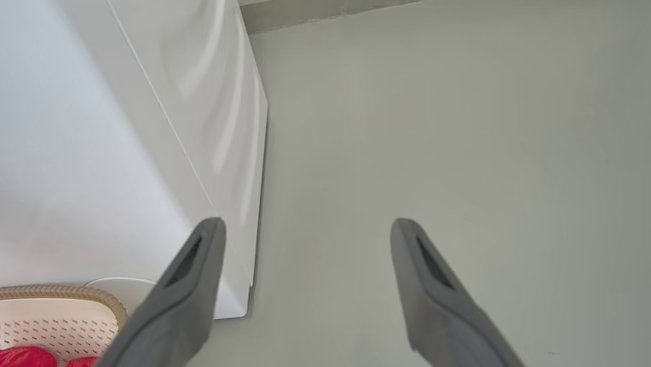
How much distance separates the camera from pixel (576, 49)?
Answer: Roughly 793 millimeters.
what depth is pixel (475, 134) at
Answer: Roughly 677 millimeters.
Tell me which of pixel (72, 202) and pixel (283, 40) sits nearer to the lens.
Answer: Pixel (72, 202).
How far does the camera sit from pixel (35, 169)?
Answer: Roughly 295 millimeters.
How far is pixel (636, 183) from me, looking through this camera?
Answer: Roughly 566 millimeters.
